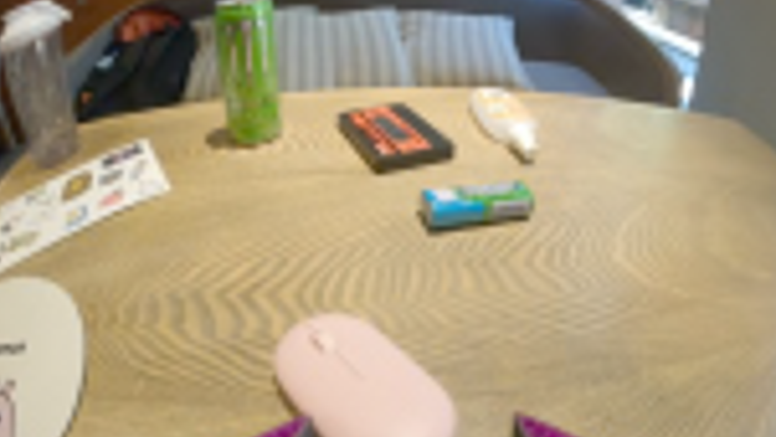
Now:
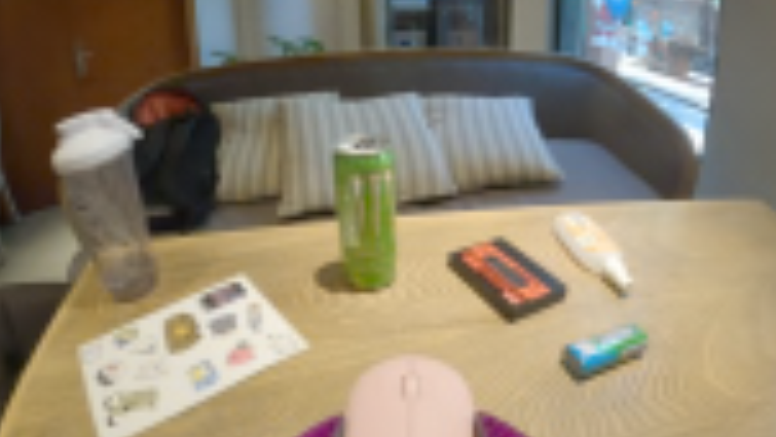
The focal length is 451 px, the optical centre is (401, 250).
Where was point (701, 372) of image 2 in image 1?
[606, 250]
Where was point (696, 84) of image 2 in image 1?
[695, 23]
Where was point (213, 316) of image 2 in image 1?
[107, 171]
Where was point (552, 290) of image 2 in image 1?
[435, 147]
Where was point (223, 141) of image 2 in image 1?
[198, 53]
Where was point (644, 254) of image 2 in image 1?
[571, 135]
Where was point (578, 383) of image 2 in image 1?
[430, 234]
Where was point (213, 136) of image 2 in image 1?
[189, 49]
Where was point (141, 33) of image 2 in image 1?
out of view
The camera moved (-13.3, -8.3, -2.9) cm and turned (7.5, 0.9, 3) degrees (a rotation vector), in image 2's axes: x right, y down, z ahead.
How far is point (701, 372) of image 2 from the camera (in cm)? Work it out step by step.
Same point in image 1: (606, 250)
Lens distortion: too large to triangulate
Depth by eye ≈ 34.4 cm
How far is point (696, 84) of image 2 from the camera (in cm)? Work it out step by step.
Same point in image 1: (695, 23)
Lens distortion: too large to triangulate
Depth by eye ≈ 141.5 cm
